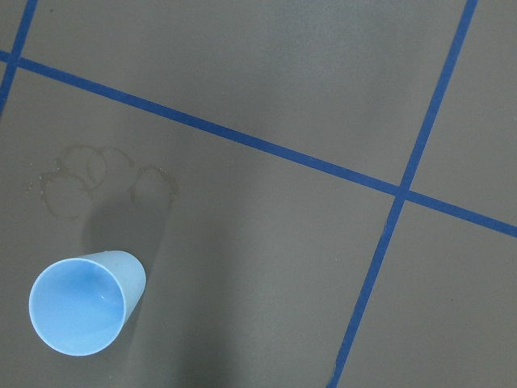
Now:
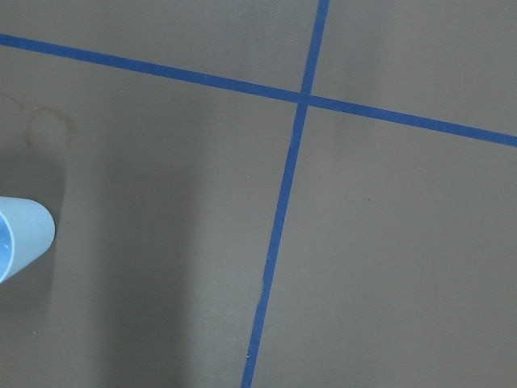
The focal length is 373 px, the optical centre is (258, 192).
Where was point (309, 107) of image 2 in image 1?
[406, 202]
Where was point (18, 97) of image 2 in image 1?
[130, 153]
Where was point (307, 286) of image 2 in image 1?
[376, 375]
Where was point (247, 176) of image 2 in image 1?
[335, 260]
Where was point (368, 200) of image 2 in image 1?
[451, 300]
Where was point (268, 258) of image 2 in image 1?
[342, 341]
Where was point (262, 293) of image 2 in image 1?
[331, 374]
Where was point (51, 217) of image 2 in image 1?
[143, 271]
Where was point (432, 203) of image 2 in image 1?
[514, 313]
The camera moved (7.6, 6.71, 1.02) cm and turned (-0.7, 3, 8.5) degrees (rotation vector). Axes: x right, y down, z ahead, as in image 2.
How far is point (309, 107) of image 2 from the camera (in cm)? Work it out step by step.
In image 1: (406, 202)
Lens distortion: small
With the camera's turn undone = (406, 202) rotated by (0.7, -3, -8.5) degrees = (383, 177)
Parallax in x = 383 - 309 = 74 px
Pixels from centre = 383 - 258 = 125 px
Depth = (focal length × move right - pixels from centre × move ahead) / parallax = (373 × 7.6 - 125 × 1.02) / 74 = (2834.8 - 127.5) / 74 = 2707.3 / 74 = 36.6 cm
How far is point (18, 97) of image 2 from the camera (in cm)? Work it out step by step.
In image 1: (130, 153)
Lens distortion: small
With the camera's turn undone = (130, 153) rotated by (0.7, -3, -8.5) degrees = (103, 169)
Parallax in x = 103 - 18 = 85 px
Pixels from centre = 103 - 258 = -155 px
Depth = (focal length × move right - pixels from centre × move ahead) / parallax = (373 × 7.6 - (-155) × 1.02) / 85 = (2834.8 - (-158.1)) / 85 = 2992.9 / 85 = 35.2 cm
